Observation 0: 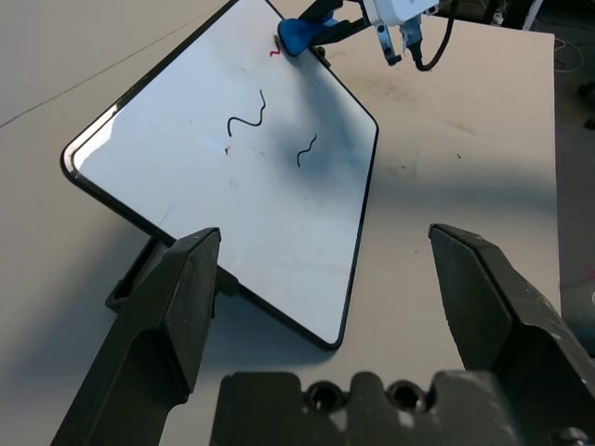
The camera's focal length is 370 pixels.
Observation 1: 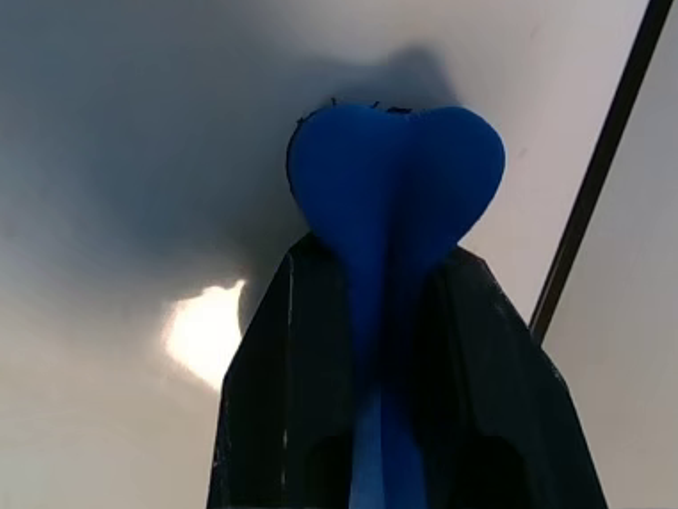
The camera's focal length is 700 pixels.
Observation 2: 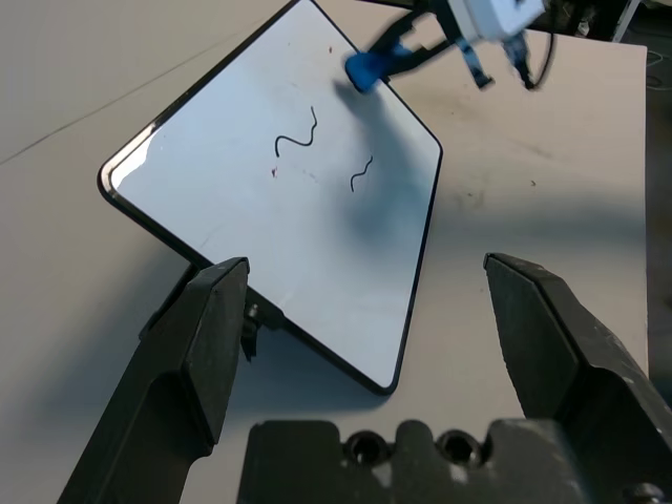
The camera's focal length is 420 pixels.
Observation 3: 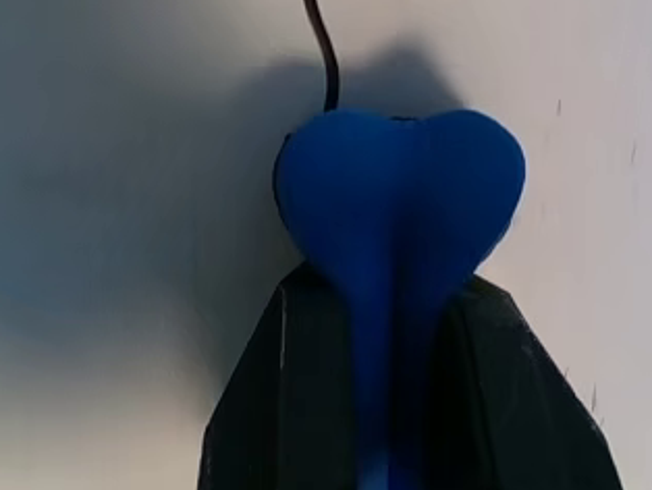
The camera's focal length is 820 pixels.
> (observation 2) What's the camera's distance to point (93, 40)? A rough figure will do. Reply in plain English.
About 56 centimetres.
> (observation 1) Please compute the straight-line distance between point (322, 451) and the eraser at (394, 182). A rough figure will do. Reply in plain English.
That's roughly 4 centimetres.
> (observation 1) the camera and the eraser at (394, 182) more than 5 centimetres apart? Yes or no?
yes
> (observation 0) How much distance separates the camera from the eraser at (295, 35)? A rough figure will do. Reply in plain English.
I'd say 35 centimetres.
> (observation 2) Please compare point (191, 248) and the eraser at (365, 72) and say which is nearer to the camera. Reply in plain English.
Point (191, 248) is in front.
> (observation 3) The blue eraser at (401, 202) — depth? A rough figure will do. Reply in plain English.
Depth: 11 centimetres.
